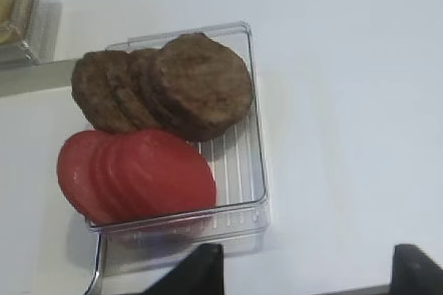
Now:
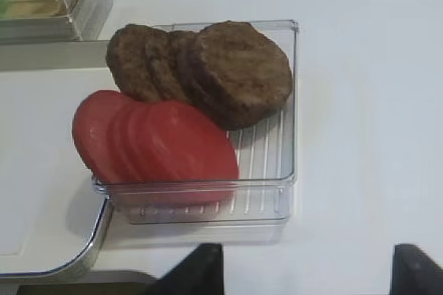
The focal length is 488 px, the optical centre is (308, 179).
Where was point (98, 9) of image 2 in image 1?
[49, 17]
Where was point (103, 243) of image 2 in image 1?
[104, 271]
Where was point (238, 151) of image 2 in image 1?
[212, 164]
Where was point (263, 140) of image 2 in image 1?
[233, 149]
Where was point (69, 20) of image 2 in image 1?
[25, 46]
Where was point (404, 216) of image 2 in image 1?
[370, 210]
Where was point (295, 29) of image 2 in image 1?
[247, 32]
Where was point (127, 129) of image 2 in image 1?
[108, 170]
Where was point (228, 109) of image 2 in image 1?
[197, 128]
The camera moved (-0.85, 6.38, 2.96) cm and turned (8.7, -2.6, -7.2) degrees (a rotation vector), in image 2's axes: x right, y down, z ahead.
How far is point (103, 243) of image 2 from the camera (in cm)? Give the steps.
Same point in image 1: (104, 271)
Lens distortion: small
Corrected for the turn = (104, 271) rotated by (-8.7, 2.6, 7.2) degrees = (108, 322)
Shift in y = 322 - 243 = 79 px
Pixels from centre = 322 - 179 = 143 px
Depth = (focal length · move down - pixels from centre · move ahead) / shift = (488 · 6.38 - 143 · 2.96) / 79 = (3113.44 - 423.28) / 79 = 2690.16 / 79 = 34.1 cm
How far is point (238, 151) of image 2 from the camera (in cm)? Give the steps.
Same point in image 1: (212, 164)
Lens distortion: small
Corrected for the turn = (212, 164) rotated by (-8.7, 2.6, 7.2) degrees = (232, 227)
Shift in y = 227 - 151 = 76 px
Pixels from centre = 227 - 179 = 48 px
Depth = (focal length · move down - pixels from centre · move ahead) / shift = (488 · 6.38 - 48 · 2.96) / 76 = (3113.44 - 142.08) / 76 = 2971.36 / 76 = 39.1 cm
